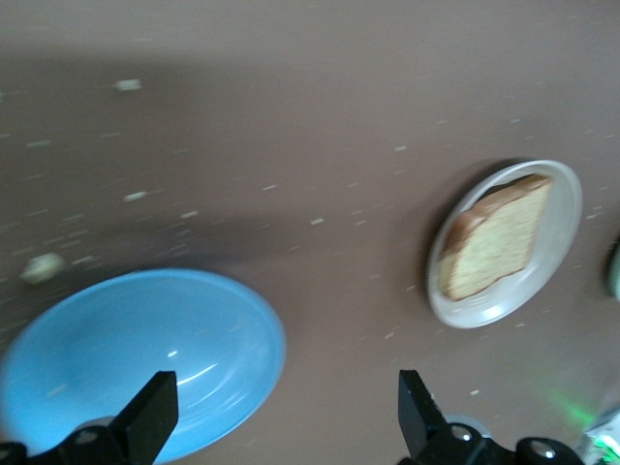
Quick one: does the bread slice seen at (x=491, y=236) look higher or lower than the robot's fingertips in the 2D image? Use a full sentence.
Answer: The bread slice seen at (x=491, y=236) is higher in the 2D image.
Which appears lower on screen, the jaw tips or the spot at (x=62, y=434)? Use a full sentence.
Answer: The spot at (x=62, y=434) is lower in the picture.
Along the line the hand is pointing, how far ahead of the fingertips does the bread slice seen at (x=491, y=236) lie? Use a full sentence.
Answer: The bread slice seen at (x=491, y=236) lies ahead of the gripper tips, along the gripper axis, by 7.6 in.
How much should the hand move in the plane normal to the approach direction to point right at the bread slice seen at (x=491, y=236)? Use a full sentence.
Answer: The sideways and vertical offset from the gripper's axis to the bread slice seen at (x=491, y=236) is 7.0 in to the right and 1.8 in up.
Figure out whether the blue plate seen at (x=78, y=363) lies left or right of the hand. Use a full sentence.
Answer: The lateral correction needed for the blue plate seen at (x=78, y=363) is to the left.
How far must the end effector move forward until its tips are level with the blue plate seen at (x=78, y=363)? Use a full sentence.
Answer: The axial distance from the jaws to the blue plate seen at (x=78, y=363) is 4.5 in.
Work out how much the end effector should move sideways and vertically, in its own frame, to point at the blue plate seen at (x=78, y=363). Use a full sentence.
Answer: In the gripper's own frame, pointing the fingers straight at the blue plate seen at (x=78, y=363) calls for a shift of 6.6 in to the left and 1.8 in down.
